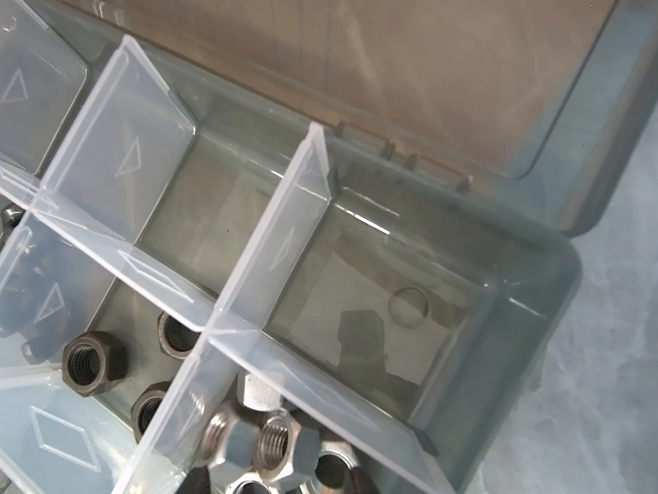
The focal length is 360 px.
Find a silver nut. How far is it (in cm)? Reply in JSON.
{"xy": [286, 456], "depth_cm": 12.2}
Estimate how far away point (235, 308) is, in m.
0.11
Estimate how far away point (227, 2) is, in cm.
17.7
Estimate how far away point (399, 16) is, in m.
0.16
